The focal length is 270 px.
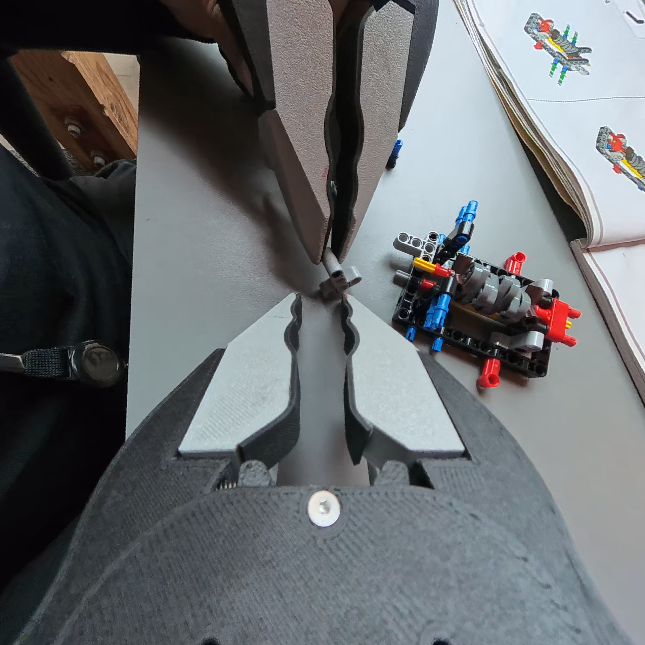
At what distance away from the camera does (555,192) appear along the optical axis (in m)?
0.195

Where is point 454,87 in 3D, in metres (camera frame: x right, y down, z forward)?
(0.102, -0.183, 0.211)

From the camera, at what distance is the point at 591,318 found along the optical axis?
0.568 feet

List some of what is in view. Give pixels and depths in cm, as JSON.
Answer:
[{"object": "beam", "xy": [340, 277], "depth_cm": 14.1}, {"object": "open instruction booklet", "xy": [575, 122], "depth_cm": 20.7}, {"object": "badge reel", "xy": [94, 363], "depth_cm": 16.7}]

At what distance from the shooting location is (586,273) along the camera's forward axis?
179 mm

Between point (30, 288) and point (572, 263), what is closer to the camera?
point (30, 288)

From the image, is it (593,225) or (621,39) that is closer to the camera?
(593,225)

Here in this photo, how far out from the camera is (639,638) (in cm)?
13.1

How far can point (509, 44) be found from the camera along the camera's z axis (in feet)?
0.742

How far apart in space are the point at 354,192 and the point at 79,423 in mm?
228

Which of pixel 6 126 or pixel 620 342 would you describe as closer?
pixel 620 342

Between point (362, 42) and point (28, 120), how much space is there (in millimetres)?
388

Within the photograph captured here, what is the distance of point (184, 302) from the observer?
147 millimetres

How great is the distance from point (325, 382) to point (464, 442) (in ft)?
0.282

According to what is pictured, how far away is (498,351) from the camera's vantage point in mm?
150

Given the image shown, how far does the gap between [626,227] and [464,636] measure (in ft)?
0.817

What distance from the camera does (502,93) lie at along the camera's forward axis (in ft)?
0.695

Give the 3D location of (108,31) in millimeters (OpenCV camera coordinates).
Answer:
(-162, -220, 205)
